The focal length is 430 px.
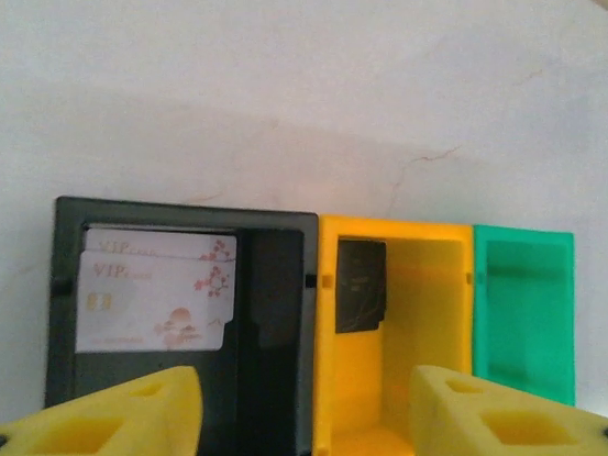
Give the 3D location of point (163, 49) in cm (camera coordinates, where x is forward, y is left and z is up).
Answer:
(25.9, 8.5, 10.8)

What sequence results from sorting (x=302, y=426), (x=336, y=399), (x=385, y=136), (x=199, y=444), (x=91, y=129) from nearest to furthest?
(x=302, y=426) < (x=91, y=129) < (x=199, y=444) < (x=336, y=399) < (x=385, y=136)

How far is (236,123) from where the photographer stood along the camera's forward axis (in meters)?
0.283

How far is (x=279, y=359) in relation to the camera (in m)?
0.230

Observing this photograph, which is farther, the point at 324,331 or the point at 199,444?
the point at 199,444

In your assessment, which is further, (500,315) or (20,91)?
(500,315)

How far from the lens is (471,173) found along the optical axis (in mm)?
402

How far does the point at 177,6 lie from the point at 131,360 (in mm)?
215

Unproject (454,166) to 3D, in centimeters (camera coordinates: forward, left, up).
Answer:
(39.0, -13.5, 5.5)

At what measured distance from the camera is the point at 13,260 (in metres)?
0.218

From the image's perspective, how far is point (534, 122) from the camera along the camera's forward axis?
456 mm

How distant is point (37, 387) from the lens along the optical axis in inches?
8.75

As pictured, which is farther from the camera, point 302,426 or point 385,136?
point 385,136

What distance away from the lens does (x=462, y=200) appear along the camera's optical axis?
394mm

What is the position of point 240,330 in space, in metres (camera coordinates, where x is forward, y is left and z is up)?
(0.272, 0.040, -0.064)

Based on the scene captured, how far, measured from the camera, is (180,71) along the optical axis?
264 millimetres

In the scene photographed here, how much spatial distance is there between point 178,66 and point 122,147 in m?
0.063

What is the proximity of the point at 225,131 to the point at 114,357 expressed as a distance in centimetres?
15.1

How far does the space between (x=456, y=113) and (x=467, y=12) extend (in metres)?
0.101

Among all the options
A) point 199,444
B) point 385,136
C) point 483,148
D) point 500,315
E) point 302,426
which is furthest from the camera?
point 483,148

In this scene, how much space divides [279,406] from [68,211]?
5.61 inches

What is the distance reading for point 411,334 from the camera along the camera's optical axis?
1.001ft

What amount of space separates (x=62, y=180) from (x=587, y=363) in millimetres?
562
